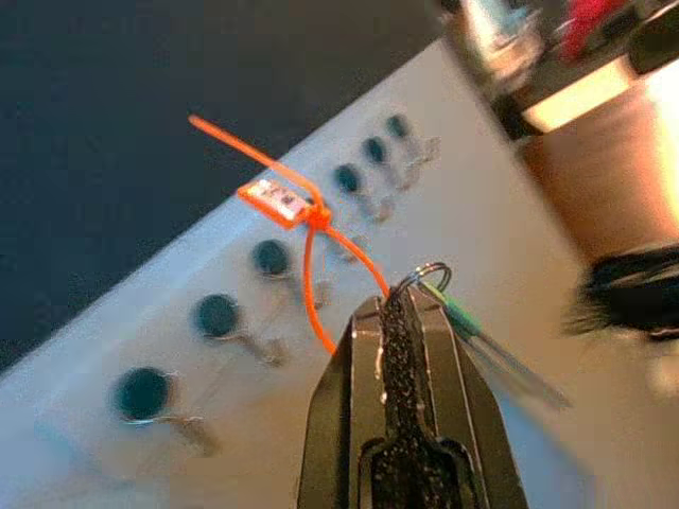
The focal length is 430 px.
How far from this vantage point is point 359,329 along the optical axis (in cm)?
8.9

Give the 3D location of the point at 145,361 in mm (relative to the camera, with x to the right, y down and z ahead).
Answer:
(-74, 40, 162)

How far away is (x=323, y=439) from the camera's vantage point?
6.9 cm

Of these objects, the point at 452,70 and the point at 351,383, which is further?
the point at 452,70

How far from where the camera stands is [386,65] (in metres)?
0.328

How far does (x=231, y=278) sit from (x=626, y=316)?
15.1cm

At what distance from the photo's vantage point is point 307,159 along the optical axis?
0.801 feet

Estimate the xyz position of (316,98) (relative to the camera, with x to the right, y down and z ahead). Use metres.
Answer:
(-0.016, -0.096, 0.266)

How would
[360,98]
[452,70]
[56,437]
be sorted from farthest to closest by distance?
1. [452,70]
2. [360,98]
3. [56,437]

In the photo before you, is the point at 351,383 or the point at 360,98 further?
the point at 360,98

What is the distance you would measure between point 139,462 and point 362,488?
12.3 cm

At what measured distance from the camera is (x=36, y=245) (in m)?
0.150

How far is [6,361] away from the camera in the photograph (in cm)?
13.6

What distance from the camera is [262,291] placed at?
0.201m

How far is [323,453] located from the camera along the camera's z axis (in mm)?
67

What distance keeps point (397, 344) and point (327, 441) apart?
24 millimetres

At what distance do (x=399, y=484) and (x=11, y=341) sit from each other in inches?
5.39
